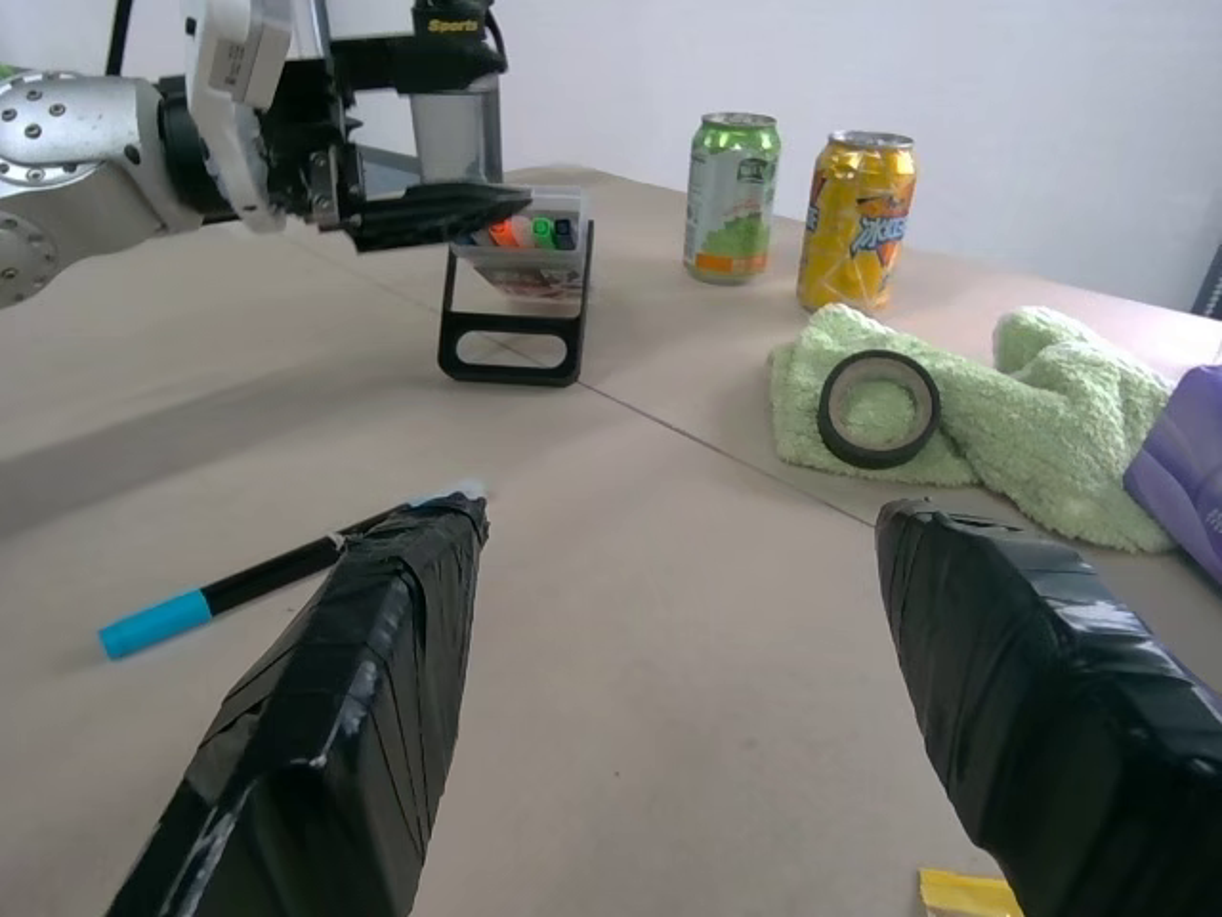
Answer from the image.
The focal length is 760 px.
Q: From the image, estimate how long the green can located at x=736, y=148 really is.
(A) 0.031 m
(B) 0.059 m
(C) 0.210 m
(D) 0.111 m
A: (D)
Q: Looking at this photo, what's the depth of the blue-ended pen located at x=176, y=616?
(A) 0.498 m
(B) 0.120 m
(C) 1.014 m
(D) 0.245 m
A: (D)
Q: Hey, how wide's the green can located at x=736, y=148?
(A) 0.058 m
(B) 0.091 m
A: (A)
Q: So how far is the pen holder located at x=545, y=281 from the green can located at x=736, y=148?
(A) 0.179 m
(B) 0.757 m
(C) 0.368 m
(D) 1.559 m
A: (A)
